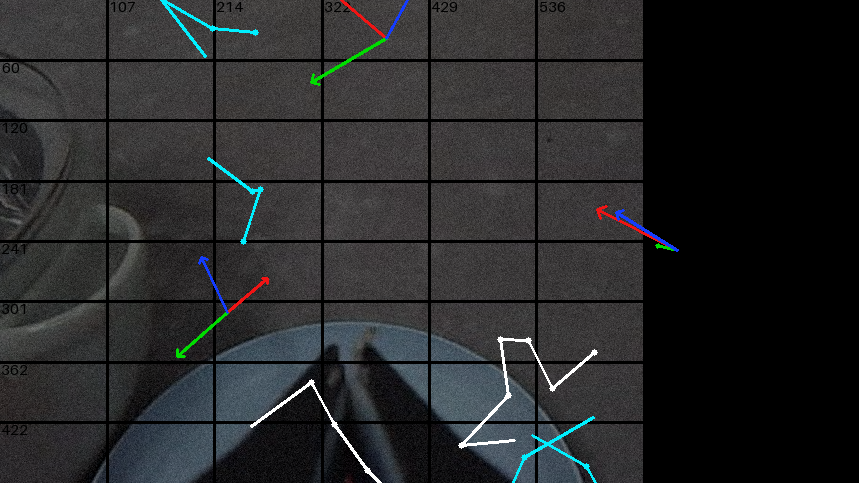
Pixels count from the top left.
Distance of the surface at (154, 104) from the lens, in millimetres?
614 millimetres

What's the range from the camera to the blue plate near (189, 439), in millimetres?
382 millimetres

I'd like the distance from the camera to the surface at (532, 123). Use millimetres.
535 millimetres

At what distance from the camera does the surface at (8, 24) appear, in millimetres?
747 millimetres

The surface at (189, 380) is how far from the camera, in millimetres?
387 millimetres

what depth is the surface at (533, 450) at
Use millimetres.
347 millimetres

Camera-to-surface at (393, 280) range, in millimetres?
449 millimetres

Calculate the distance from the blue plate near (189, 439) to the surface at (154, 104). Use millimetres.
307 millimetres

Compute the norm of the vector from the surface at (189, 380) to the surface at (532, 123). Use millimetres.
283 millimetres

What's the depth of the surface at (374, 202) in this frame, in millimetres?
499 millimetres

